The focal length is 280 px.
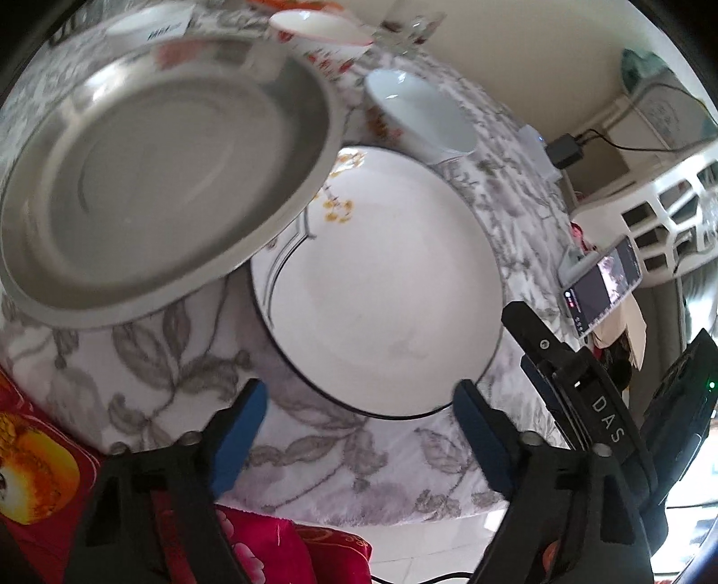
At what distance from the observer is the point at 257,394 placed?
0.314ft

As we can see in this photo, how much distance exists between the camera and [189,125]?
5.06 inches

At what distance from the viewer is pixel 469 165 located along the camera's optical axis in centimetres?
26.8

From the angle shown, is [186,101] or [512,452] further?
[186,101]

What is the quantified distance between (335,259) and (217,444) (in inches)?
5.32

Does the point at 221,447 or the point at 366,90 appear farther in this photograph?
the point at 366,90

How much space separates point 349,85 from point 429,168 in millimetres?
156

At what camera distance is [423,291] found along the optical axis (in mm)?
200

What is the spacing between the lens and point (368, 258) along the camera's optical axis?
0.19 meters

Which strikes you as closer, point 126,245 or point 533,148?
point 126,245

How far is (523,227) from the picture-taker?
0.28 meters

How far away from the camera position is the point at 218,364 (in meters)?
0.14

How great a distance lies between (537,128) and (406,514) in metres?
0.77

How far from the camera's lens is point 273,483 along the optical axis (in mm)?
130

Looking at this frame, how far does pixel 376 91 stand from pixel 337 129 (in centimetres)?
12.2

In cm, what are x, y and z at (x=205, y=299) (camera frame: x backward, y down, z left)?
(-14.2, -0.6, 8.8)

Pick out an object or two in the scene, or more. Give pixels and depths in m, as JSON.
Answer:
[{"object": "white plate", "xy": [382, 287], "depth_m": 0.186}, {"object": "floral cloth", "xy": [148, 359], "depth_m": 0.120}]

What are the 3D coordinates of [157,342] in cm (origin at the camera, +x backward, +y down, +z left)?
(-12.5, 1.9, 11.2)
